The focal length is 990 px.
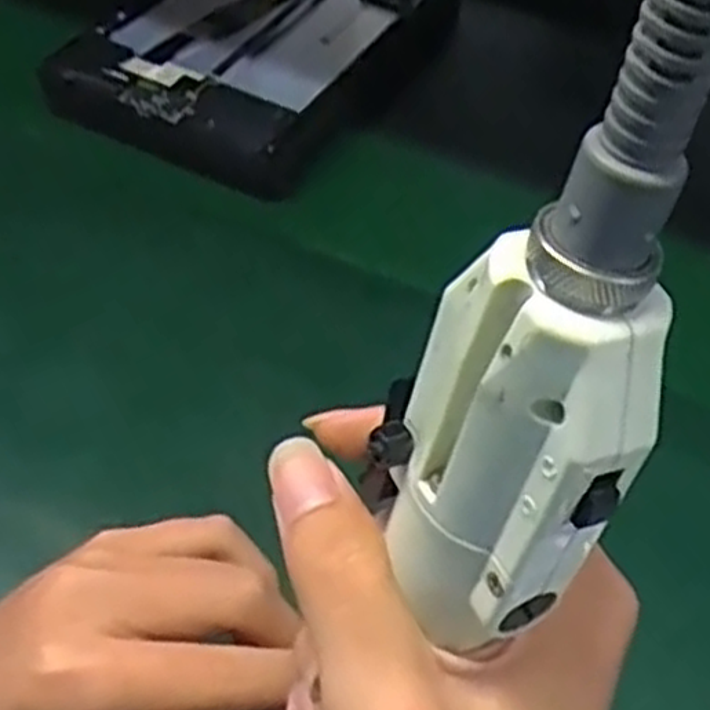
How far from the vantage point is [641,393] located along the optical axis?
0.152 meters

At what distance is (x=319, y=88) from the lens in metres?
0.556

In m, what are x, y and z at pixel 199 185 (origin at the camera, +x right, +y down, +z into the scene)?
(-0.081, -0.088, 0.520)

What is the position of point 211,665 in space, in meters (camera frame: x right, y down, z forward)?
(-0.037, 0.081, 0.257)

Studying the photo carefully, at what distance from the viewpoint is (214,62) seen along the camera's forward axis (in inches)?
22.54

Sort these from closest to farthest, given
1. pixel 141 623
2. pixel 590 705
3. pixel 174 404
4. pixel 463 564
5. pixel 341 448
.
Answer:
pixel 463 564
pixel 590 705
pixel 341 448
pixel 141 623
pixel 174 404

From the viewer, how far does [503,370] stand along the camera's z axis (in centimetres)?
15.3

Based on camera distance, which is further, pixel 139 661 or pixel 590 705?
pixel 139 661

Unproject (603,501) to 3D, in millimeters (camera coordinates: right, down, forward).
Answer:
(41, 24, 161)

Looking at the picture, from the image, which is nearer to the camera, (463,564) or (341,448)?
(463,564)

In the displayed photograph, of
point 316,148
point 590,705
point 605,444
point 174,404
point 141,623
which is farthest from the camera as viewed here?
point 316,148

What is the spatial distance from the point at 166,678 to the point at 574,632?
0.109 meters

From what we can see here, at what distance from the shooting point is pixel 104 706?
252 millimetres

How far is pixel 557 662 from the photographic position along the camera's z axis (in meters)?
0.204

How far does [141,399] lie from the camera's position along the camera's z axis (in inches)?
17.33

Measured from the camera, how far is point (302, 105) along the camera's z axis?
54.3cm

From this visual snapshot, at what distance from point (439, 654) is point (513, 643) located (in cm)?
1.6

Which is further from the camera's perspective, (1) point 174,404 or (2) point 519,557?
(1) point 174,404

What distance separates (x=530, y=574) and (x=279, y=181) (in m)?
0.383

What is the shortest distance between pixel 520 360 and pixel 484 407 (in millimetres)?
13

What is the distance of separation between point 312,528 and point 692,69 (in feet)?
0.380

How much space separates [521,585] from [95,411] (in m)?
0.292

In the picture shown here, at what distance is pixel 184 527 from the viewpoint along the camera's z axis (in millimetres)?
308
